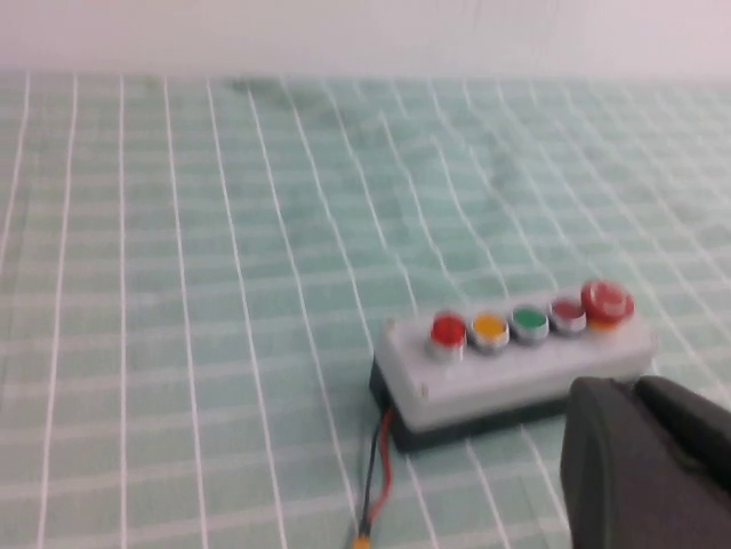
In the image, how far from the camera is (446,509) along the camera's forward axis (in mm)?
464

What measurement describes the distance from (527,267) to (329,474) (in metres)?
0.29

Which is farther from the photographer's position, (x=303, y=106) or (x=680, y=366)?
(x=303, y=106)

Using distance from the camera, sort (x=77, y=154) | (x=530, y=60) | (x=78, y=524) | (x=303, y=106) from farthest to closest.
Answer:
(x=530, y=60)
(x=303, y=106)
(x=77, y=154)
(x=78, y=524)

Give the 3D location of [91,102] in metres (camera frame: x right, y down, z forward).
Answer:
(-0.286, -0.195, 0.752)

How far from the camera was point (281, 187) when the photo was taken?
0.69 meters

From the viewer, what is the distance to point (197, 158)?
71.2 centimetres

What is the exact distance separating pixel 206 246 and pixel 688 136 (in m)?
0.61

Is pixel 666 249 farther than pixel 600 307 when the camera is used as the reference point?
Yes

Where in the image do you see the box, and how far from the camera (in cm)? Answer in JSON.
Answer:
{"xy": [514, 367], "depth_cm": 47.5}

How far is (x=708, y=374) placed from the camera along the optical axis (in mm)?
578

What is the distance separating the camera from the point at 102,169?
2.232ft

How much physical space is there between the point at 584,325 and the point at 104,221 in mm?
420

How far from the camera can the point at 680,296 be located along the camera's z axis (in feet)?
2.11

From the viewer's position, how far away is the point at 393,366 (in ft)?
1.55

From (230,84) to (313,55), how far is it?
0.10m

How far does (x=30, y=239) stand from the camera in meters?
0.60

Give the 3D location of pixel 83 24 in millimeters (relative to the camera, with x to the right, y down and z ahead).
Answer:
(-287, -271, 733)
